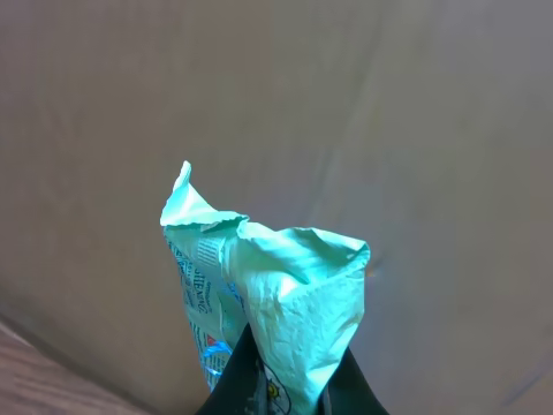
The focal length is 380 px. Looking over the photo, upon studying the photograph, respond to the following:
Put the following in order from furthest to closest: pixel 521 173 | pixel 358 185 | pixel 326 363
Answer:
pixel 358 185 → pixel 521 173 → pixel 326 363

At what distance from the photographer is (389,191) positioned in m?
0.165

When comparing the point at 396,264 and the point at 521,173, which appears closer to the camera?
the point at 521,173

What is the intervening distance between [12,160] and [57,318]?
0.140 metres

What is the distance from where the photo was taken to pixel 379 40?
14.1 cm

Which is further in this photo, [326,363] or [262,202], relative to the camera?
[262,202]

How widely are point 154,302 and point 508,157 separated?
0.758 ft

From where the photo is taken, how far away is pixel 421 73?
140 mm

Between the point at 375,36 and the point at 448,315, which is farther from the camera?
the point at 448,315

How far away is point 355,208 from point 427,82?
64mm

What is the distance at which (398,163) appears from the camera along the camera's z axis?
15.8 cm

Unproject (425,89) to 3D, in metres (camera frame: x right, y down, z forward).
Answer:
(0.059, -0.046, 0.142)

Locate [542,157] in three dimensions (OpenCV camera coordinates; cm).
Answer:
(10.2, -1.9, 13.5)

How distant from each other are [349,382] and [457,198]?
117 millimetres

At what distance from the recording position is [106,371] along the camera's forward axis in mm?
325

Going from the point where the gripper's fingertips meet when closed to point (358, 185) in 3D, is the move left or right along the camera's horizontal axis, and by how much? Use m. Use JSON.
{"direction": "right", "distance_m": 0.031}

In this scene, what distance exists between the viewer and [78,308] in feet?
1.003

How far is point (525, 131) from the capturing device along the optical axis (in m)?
0.134

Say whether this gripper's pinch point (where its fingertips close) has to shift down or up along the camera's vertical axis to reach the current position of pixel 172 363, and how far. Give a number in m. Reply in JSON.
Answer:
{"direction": "down", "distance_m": 0.083}

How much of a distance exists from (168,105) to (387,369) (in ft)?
0.612

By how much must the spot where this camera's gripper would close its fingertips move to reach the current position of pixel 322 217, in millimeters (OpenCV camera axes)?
(16, -30, 90)

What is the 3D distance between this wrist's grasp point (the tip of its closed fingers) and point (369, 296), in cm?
10.8

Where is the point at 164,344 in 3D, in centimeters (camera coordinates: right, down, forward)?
(-8.2, 10.0, 28.1)

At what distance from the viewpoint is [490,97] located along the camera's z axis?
134 millimetres

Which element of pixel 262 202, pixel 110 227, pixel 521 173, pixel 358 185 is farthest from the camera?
pixel 110 227

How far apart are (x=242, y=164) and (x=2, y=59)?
0.158m

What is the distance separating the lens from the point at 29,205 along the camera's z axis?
0.275 metres
